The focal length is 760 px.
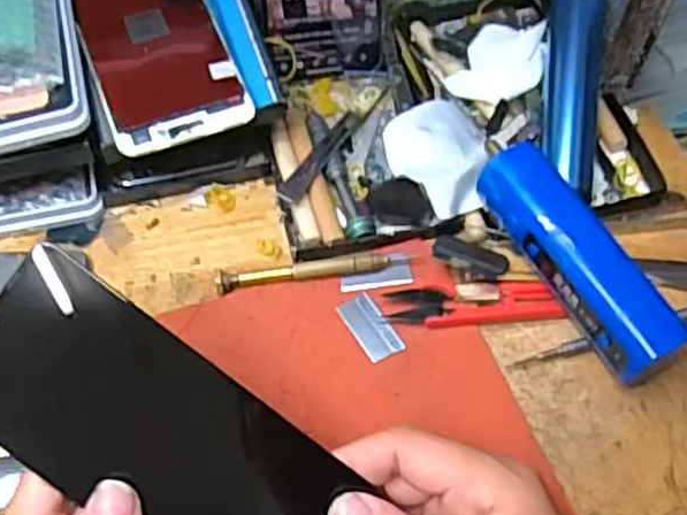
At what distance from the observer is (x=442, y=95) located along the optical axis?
1.554 feet

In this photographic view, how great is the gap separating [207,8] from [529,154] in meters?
0.199

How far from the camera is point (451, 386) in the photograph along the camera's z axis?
37.6cm

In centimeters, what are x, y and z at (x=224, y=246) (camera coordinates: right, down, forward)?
(-6.7, -0.5, 42.8)

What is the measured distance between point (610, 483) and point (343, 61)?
0.290 meters

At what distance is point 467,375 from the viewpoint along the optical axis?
0.381 meters

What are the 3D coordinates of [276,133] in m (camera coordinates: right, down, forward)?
(-0.039, -0.071, 0.454)

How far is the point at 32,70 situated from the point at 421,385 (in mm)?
247

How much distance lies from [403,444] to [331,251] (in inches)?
6.11

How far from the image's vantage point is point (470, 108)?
1.564 ft

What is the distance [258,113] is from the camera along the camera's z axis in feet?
1.375

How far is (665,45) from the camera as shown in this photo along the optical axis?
2.128 feet

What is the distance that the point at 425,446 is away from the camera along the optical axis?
10.93 inches

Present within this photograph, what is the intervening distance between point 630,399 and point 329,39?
0.269 metres

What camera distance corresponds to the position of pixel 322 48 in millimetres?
477

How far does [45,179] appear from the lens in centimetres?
43.0

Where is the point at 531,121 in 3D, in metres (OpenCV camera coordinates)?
(0.108, -0.077, 0.454)

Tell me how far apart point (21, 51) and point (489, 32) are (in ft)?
0.897
